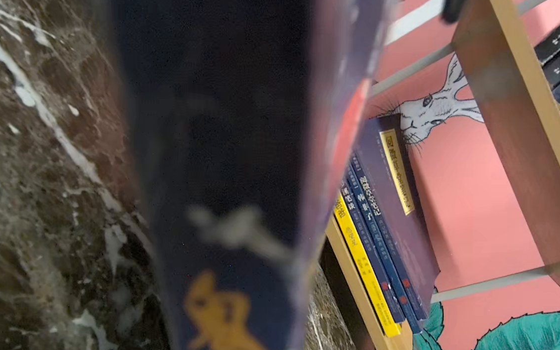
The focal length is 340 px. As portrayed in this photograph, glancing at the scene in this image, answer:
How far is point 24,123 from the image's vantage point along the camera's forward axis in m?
0.13

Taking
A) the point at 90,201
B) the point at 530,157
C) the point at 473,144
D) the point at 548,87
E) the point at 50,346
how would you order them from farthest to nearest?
the point at 473,144
the point at 530,157
the point at 548,87
the point at 90,201
the point at 50,346

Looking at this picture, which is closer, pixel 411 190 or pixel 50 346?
pixel 50 346

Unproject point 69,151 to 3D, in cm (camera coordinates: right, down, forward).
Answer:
(-9.2, -0.9, 13.9)

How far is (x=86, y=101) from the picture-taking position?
0.16 meters

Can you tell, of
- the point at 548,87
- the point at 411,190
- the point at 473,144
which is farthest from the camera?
the point at 473,144

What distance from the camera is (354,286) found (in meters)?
0.31

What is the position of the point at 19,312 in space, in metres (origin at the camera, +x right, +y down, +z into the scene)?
(-0.084, 0.041, 0.096)

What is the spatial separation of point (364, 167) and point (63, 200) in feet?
0.84

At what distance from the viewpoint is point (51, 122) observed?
5.41 inches

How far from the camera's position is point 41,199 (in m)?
0.12

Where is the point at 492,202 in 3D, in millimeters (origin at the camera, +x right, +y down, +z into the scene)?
(332, 45, 566)

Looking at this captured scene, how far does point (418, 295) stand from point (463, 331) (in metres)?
0.39

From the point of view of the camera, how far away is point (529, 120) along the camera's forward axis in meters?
0.28

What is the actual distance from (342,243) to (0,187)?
0.26 meters

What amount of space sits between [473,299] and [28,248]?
662 millimetres

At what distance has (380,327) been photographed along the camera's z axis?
0.31 m

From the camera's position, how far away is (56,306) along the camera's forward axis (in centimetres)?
10.6

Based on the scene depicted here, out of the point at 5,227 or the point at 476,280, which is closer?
the point at 5,227

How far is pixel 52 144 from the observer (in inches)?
5.22

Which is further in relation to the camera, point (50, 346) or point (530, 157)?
point (530, 157)

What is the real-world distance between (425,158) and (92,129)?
1.762 feet

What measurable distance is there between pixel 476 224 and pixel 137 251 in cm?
57.5
